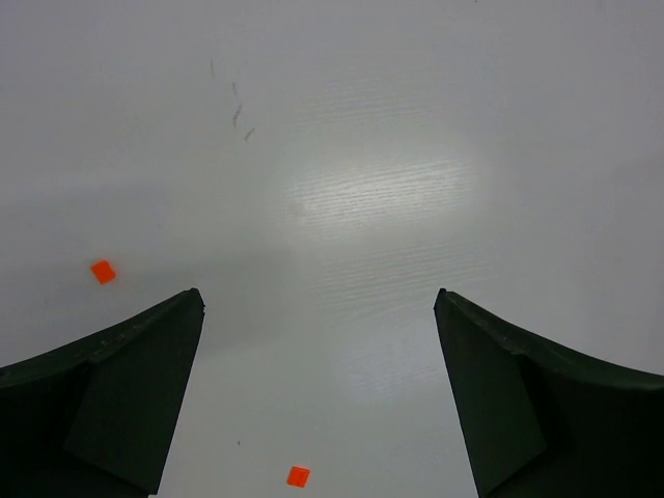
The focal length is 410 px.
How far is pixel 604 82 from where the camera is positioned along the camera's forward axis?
0.398 metres

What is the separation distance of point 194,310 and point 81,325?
227 mm

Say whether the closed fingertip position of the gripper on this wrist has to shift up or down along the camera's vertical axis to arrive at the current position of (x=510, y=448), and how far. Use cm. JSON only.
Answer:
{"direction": "down", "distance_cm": 2.5}

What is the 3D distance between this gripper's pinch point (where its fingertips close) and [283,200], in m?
0.201

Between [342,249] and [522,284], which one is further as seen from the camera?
[522,284]

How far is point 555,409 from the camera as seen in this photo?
6.9 centimetres

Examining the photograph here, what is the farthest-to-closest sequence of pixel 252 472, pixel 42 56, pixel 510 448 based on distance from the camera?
1. pixel 252 472
2. pixel 42 56
3. pixel 510 448

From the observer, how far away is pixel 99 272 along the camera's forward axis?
12.17 inches

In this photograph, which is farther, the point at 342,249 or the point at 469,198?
the point at 469,198

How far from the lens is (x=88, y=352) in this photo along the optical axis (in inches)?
3.48

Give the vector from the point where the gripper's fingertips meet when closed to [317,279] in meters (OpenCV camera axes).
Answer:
(-0.009, 0.007, 0.201)

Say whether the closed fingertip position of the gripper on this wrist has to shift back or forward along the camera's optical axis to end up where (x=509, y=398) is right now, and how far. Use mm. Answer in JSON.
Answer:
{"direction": "back", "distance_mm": 61}

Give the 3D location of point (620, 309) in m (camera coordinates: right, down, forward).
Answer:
(0.303, 0.064, 0.428)

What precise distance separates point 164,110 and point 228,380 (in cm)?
22.3

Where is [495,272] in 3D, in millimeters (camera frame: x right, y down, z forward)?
(153, 22, 389)

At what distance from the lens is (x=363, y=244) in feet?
1.169

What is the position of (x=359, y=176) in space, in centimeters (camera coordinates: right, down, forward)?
(2.0, -6.3, 35.0)

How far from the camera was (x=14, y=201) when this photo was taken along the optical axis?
0.293 meters

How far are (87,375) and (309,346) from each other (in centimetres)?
28.1

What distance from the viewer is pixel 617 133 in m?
0.407

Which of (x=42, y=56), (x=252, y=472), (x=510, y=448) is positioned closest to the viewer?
(x=510, y=448)

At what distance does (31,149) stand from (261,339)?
224mm

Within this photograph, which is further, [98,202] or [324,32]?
[324,32]

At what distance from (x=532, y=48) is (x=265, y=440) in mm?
433

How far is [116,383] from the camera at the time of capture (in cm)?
9.2

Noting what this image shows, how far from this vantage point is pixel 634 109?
1.341 ft
